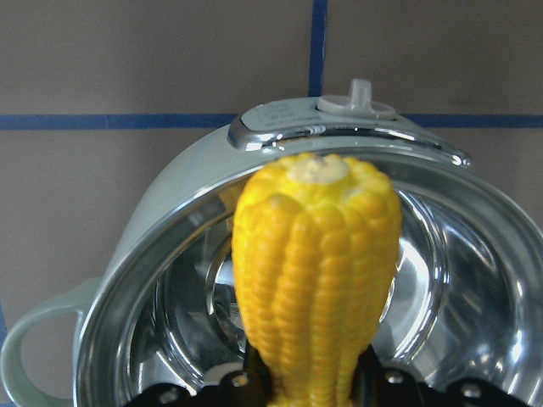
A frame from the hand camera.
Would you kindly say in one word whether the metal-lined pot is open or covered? Open
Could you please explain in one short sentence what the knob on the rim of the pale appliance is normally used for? It is normally turned to control the appliance's setting.
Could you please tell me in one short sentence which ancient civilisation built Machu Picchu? Machu Picchu was built by the Inca.
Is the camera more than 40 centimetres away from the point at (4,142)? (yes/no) no
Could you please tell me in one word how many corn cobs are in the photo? One
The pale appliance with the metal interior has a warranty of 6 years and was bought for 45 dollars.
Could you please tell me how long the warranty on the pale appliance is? 6 years
